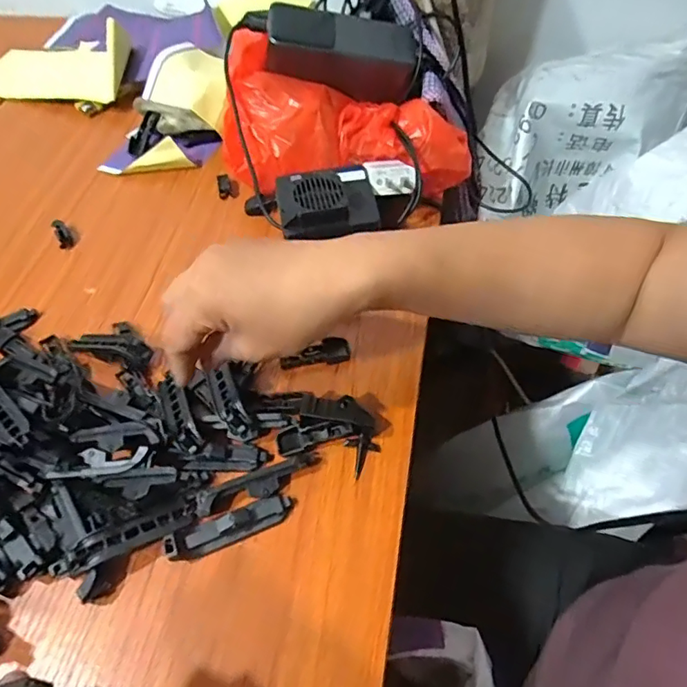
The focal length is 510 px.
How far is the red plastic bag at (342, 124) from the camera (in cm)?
44.8
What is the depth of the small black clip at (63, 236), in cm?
45.3
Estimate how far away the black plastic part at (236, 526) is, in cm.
30.6
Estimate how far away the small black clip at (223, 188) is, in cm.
47.7
